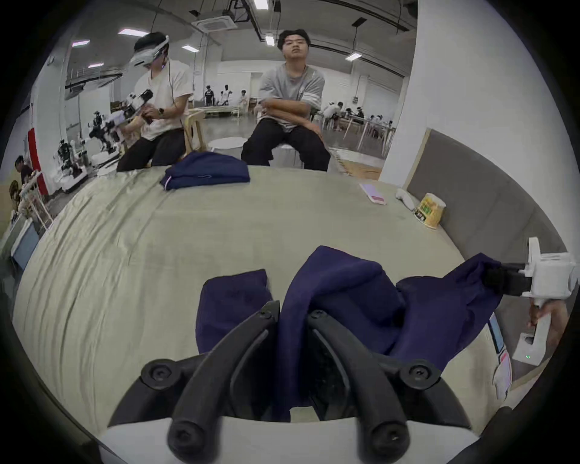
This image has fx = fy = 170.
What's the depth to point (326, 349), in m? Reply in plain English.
Point (326, 349) sits 0.065 m from the camera.

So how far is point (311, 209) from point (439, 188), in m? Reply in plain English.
A straight line from point (311, 209) to point (439, 188) would be 0.643 m long.

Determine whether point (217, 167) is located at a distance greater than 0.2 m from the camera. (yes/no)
yes

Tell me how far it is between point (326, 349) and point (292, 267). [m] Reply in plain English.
In the real scene, point (326, 349) and point (292, 267) are separated by 0.279 m, point to point.

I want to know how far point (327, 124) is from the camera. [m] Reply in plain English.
The camera's distance to point (327, 124) comes out to 5.374 m.

